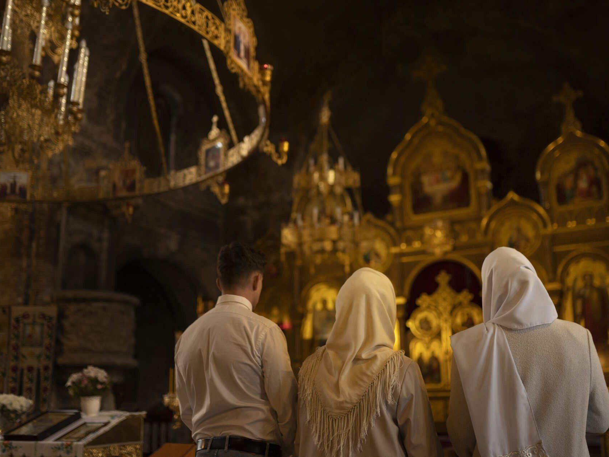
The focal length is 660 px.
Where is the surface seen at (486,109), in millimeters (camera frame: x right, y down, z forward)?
(3525, -2310, 12763)

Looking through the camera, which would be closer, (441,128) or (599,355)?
(599,355)

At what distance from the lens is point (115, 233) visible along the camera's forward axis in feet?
29.7

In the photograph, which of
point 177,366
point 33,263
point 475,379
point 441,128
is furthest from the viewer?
point 441,128

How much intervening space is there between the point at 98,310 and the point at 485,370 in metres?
6.15

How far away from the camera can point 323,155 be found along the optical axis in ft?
31.1

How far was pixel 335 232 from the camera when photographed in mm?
8705

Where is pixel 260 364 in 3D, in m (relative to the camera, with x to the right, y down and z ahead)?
(-0.17, 0.53, 2.56)

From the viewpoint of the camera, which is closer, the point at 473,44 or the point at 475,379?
the point at 475,379

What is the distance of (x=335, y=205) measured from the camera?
9.40 metres

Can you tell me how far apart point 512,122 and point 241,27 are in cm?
912

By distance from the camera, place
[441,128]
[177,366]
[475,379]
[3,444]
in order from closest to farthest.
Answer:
[475,379] < [177,366] < [3,444] < [441,128]

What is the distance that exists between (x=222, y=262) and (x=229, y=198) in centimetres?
947

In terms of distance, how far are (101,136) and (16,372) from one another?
329cm

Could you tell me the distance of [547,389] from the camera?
2303mm

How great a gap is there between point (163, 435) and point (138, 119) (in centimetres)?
484

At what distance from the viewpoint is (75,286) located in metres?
8.37

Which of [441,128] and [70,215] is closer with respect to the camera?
[70,215]

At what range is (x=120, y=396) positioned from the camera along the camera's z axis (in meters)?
8.16

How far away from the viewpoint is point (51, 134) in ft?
16.0

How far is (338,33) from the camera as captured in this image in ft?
37.8

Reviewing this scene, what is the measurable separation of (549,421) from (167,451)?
1.92m

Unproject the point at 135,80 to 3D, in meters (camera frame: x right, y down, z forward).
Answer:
(-2.64, -2.29, 10.35)
